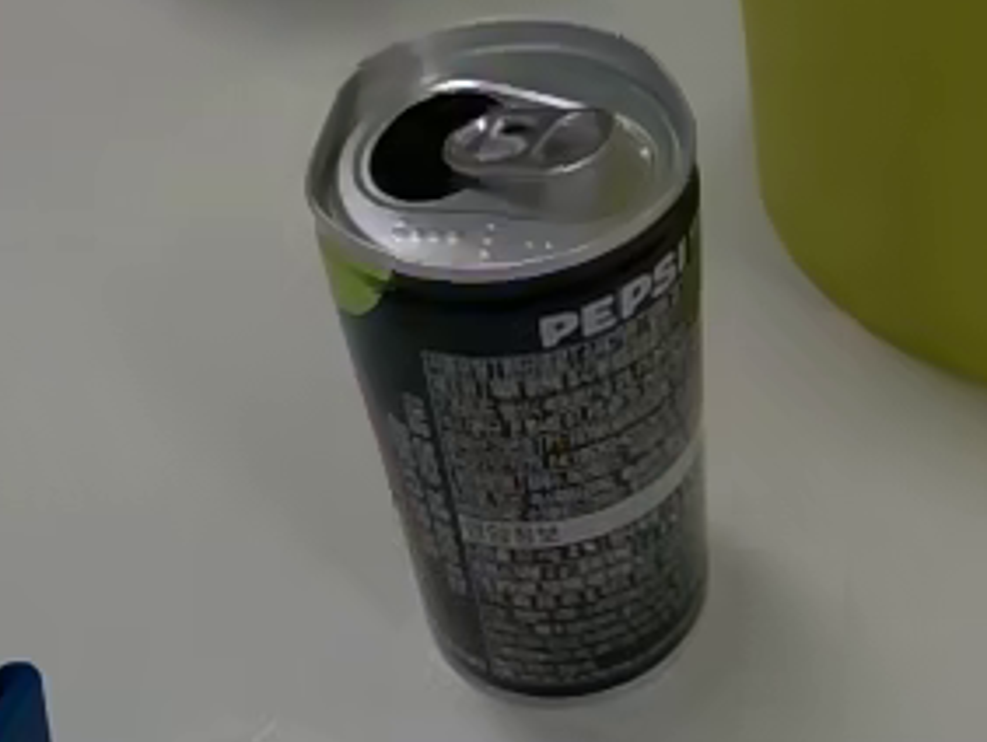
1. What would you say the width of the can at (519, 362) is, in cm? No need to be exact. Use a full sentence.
The can at (519, 362) is approximately 5 cm in width.
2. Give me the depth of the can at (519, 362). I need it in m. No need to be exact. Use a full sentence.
In this image, the depth of the can at (519, 362) is roughly 0.17 m.
